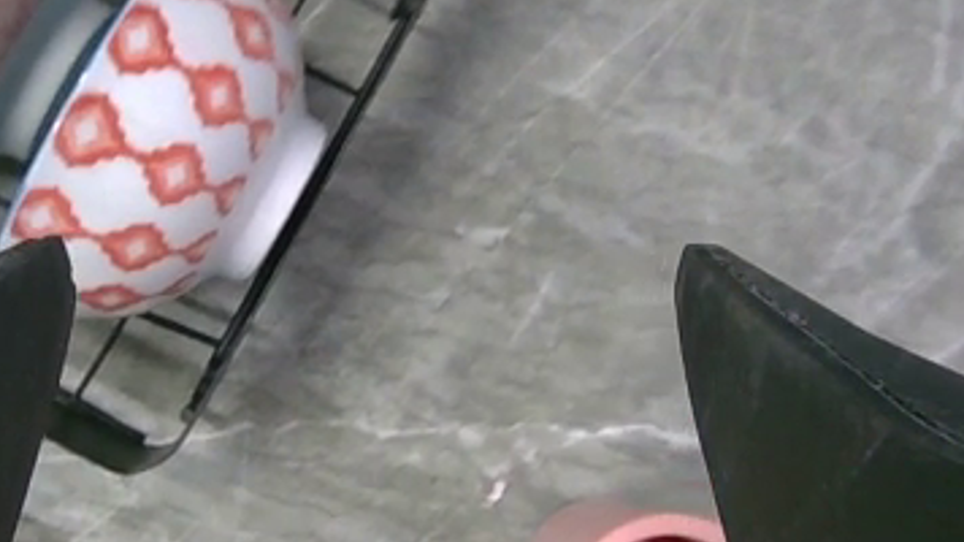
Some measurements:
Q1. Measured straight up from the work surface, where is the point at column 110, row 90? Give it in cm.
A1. 12.2 cm

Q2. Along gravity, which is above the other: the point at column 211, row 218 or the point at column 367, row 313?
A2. the point at column 211, row 218

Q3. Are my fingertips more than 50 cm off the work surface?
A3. no

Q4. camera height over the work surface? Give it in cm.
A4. 35.9 cm

